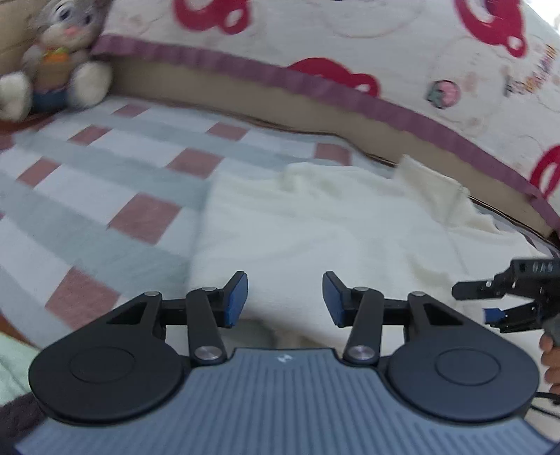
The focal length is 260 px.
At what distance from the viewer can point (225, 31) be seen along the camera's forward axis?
1.384 feet

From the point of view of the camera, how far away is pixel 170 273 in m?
0.225

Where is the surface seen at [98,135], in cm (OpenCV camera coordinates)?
(-33.8, -14.9, 37.3)

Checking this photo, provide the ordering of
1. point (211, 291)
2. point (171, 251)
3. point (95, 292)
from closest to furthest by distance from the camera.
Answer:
point (211, 291), point (95, 292), point (171, 251)

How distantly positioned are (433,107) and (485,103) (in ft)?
0.438

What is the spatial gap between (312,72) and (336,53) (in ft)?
0.202

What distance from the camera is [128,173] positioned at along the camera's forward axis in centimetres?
31.6

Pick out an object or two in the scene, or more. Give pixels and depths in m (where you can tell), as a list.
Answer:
- checked sheet (105,175): 0.301 m
- plush rabbit (59,60)
- white fleece jacket (332,227)
- bear-print quilt (350,42): 0.401 m

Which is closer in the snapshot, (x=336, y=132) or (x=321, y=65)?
(x=321, y=65)

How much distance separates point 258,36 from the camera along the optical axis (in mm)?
420

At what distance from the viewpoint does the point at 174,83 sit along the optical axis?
1.681ft

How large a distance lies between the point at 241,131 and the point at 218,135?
0.054 m

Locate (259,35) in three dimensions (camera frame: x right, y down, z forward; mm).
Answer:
(-46, -354, 418)

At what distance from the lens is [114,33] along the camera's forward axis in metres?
0.371

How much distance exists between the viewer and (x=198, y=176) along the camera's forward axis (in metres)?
0.346

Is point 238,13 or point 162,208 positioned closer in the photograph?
point 162,208

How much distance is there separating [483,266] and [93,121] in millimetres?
761

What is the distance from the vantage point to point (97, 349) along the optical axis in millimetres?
53
